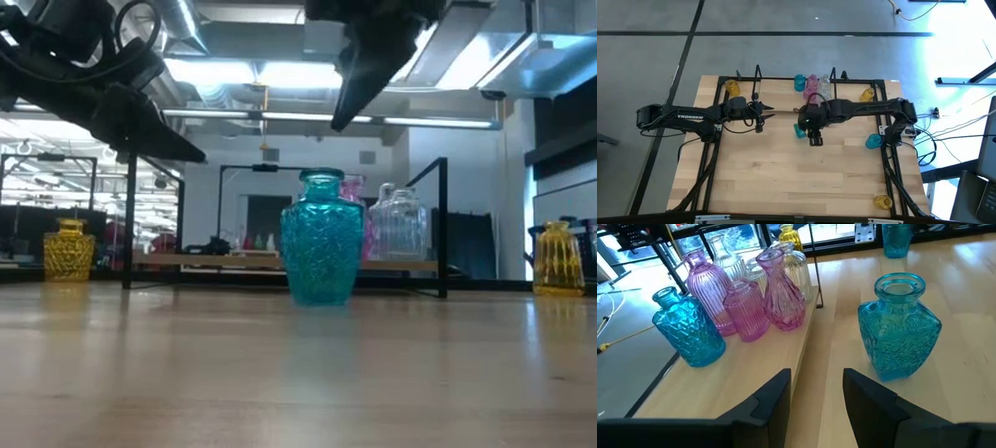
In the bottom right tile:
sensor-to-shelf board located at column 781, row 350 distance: 11.5 inches.
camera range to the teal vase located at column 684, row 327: 10.4 inches.
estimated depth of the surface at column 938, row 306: 14.0 inches.
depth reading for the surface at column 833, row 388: 11.1 inches.
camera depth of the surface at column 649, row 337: 85.5 inches.
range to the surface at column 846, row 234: 25.6 inches.
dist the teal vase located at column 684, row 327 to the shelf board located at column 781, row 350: 5.0 inches.
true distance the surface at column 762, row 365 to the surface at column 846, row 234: 21.5 inches.
